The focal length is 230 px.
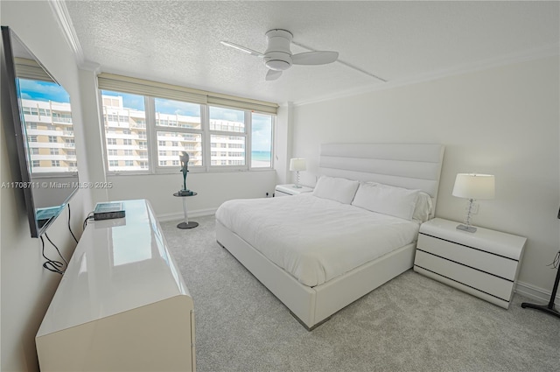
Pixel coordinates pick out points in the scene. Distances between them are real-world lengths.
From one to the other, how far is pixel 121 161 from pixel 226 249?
2.35m

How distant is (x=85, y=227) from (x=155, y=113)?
102 inches

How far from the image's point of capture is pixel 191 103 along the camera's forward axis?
415 centimetres

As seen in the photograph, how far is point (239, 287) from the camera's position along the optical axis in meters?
2.21

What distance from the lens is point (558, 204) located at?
6.74 ft

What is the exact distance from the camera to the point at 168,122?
4.03 metres

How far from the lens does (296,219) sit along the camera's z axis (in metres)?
2.44

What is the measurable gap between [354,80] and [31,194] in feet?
11.3

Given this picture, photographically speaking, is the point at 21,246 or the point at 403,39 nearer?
the point at 21,246

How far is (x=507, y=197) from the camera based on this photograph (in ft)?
7.66

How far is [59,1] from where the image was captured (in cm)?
161

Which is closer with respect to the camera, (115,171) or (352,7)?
(352,7)

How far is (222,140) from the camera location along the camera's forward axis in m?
4.66

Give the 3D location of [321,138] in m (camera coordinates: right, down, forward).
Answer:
(0.79, -0.90, 4.35)

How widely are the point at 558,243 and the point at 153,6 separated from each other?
3.95 metres

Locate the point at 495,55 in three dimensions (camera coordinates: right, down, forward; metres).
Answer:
(2.14, -1.29, 2.26)

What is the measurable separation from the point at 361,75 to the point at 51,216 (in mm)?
3334

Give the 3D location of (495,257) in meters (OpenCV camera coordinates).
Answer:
(1.91, 0.63, 2.02)

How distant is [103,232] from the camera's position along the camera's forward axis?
1.67 metres

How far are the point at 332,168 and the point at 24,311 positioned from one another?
375 cm

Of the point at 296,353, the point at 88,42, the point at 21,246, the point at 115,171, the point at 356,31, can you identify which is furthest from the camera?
the point at 115,171

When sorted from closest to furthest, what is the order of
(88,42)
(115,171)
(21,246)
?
(21,246), (88,42), (115,171)

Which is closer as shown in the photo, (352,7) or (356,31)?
(352,7)
